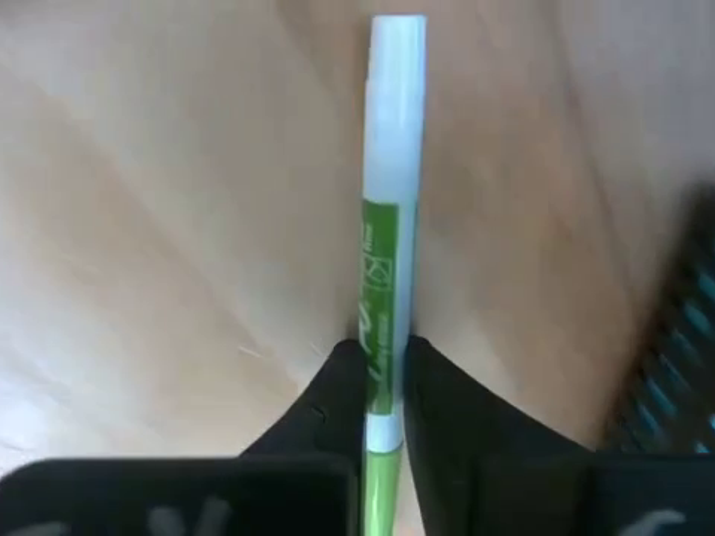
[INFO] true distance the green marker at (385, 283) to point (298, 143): 31 millimetres
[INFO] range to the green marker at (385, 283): 94 millimetres
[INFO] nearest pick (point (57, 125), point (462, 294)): point (57, 125)
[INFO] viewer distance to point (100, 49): 78 millimetres
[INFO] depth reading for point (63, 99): 80 millimetres
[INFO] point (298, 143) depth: 89 millimetres
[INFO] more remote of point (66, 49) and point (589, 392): point (589, 392)
